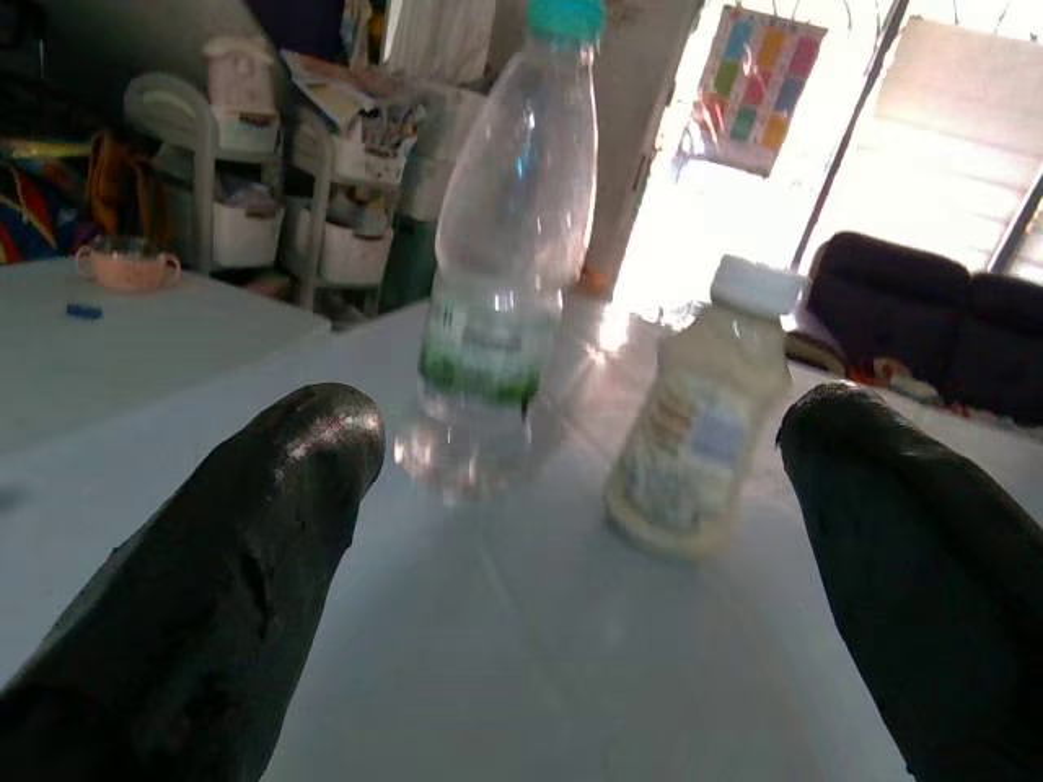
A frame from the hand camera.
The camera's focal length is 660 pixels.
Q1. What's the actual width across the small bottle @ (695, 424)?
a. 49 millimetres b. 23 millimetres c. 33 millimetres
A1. a.

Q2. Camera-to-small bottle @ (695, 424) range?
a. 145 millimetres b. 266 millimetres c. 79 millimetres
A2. b.

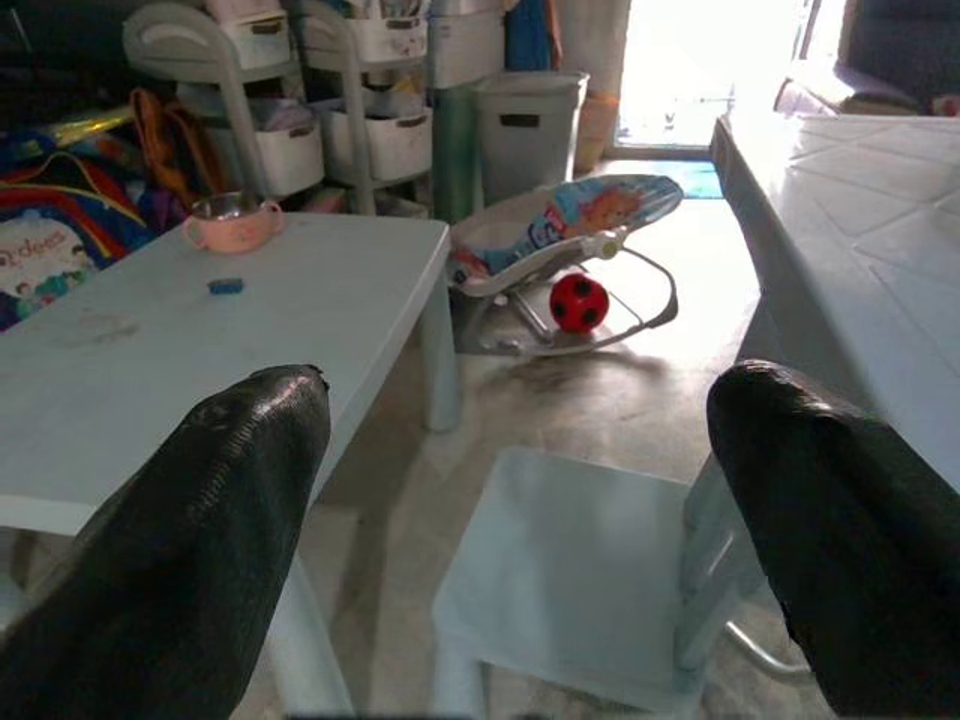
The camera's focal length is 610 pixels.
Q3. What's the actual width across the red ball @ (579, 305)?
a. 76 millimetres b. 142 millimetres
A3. b.

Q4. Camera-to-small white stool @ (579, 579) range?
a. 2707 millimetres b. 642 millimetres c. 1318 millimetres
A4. b.

